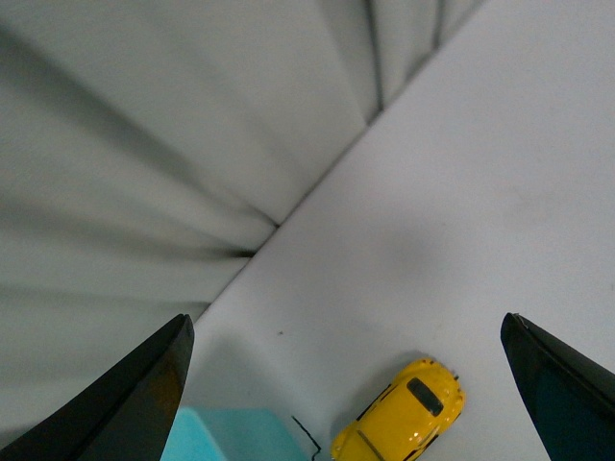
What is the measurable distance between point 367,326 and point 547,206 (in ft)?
0.532

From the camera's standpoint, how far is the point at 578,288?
260mm

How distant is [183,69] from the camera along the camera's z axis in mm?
175

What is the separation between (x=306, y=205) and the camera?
1.182 feet

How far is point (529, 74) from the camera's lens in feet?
1.029

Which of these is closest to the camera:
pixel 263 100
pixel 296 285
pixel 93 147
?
pixel 93 147

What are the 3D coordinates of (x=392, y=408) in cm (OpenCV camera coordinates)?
(5.6, 11.3, 24.9)

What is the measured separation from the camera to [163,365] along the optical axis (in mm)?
82

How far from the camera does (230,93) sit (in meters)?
0.205

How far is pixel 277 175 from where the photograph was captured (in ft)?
0.977

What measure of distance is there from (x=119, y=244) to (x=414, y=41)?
0.904ft

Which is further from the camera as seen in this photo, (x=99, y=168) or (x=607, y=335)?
(x=607, y=335)

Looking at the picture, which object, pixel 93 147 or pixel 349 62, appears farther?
pixel 349 62

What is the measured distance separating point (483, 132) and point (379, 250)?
13.1 cm

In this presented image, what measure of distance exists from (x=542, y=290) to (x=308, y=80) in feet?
0.708

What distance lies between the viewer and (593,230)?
266 mm

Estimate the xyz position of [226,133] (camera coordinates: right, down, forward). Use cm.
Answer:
(-4.7, -6.0, 22.4)
